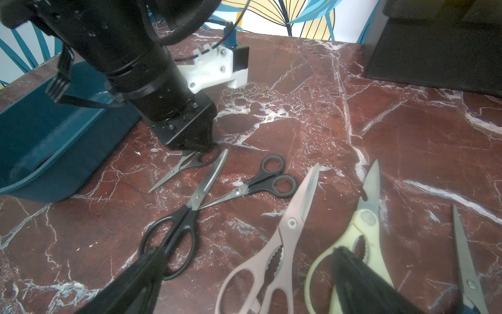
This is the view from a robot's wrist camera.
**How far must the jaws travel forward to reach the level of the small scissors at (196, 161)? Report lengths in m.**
approx. 0.178 meters

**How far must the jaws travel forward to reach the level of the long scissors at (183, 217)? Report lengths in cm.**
approx. 10.4 centimeters

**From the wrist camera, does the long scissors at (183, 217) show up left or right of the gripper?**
left

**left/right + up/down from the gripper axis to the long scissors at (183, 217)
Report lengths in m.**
0.081 meters left, 0.079 meters down

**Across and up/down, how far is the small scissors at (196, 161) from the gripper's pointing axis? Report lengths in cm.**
8.1 centimeters left, 4.4 centimeters down

